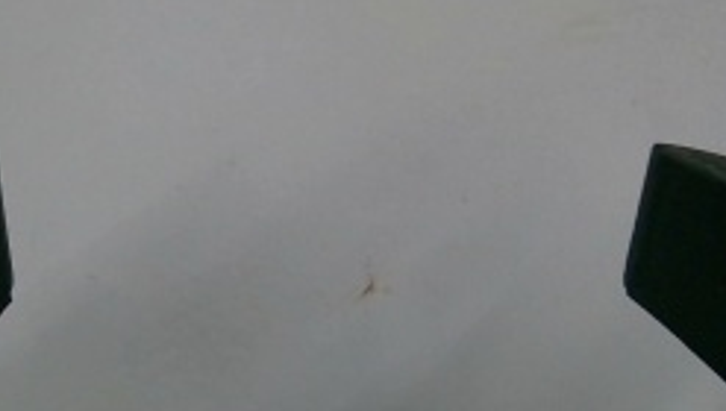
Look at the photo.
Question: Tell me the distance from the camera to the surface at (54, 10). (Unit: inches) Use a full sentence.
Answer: The distance between the lens and the surface at (54, 10) is 8.7 inches.

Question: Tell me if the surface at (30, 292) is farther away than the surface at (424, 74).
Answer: no

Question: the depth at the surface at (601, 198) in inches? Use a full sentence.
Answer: Along the camera's viewing axis, the surface at (601, 198) is 7.3 inches out.

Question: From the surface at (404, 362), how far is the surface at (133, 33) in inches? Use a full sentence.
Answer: The 3D distance between the surface at (404, 362) and the surface at (133, 33) comes to 5.7 inches.

